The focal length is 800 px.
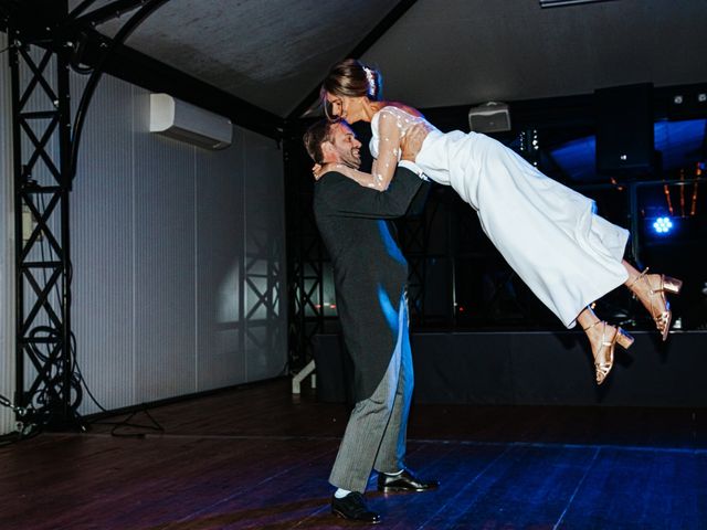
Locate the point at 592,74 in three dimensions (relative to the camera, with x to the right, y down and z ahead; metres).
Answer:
(2.54, -2.03, 8.46)

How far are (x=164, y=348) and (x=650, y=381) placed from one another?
14.1ft

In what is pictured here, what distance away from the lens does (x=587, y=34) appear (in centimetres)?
801

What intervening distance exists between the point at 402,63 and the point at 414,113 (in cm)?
608

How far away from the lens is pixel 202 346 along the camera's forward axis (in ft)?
26.7

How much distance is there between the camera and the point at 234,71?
8.09m

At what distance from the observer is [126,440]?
518cm

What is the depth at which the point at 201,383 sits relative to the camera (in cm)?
809

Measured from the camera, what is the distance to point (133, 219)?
710cm

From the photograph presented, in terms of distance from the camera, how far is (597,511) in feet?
9.52

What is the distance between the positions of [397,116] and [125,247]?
4.63 meters

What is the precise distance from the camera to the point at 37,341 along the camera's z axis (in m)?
5.71

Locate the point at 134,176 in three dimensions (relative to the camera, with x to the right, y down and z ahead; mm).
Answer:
(-1977, -802, 7172)

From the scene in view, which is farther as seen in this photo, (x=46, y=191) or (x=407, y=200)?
(x=46, y=191)

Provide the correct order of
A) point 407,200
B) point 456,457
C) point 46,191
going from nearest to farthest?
point 407,200 < point 456,457 < point 46,191

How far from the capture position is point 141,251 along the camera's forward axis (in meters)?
7.22

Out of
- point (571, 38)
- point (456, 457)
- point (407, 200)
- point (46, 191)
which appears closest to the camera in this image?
point (407, 200)

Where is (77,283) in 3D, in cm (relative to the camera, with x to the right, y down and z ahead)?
(-221, 15, 639)

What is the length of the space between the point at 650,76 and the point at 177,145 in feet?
16.2

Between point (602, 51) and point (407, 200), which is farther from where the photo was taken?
point (602, 51)

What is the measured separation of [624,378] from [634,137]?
280cm

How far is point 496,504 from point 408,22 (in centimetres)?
640

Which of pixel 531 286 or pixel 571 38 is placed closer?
pixel 531 286
